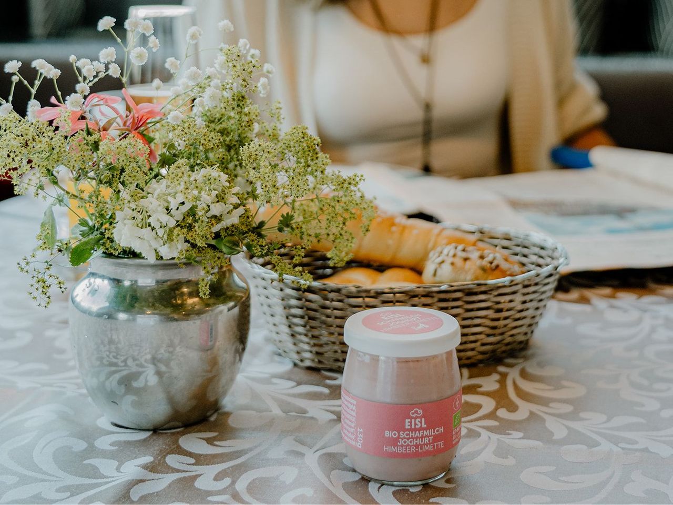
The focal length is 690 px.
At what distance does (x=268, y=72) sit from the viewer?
0.48 meters

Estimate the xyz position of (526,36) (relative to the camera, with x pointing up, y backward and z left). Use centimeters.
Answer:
(47, -148, -41)

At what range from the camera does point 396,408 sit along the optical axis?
40cm

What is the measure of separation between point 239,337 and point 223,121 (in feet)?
0.50

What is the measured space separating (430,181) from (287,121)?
17.8 inches

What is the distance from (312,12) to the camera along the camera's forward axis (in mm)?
1413

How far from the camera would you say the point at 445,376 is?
16.4 inches

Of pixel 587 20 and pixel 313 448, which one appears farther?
pixel 587 20

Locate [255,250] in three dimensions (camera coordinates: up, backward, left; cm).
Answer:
(0, -45, 5)

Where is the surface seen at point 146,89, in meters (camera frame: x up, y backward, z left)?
(0.16, -0.68, 0.19)

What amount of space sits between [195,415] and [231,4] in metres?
1.20

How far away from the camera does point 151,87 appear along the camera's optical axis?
671 mm

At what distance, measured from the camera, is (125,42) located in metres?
1.83

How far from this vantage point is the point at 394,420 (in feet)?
1.32

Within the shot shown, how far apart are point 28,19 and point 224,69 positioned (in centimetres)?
186

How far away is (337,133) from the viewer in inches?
57.6

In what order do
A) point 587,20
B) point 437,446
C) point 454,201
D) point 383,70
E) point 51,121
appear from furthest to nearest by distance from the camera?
1. point 587,20
2. point 383,70
3. point 454,201
4. point 51,121
5. point 437,446

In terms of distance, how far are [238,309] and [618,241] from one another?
21.3 inches

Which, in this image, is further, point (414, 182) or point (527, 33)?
point (527, 33)

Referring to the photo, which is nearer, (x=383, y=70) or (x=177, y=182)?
(x=177, y=182)

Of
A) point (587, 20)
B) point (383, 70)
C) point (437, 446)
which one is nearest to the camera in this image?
point (437, 446)

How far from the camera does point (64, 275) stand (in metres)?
0.77

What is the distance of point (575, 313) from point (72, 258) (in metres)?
0.51
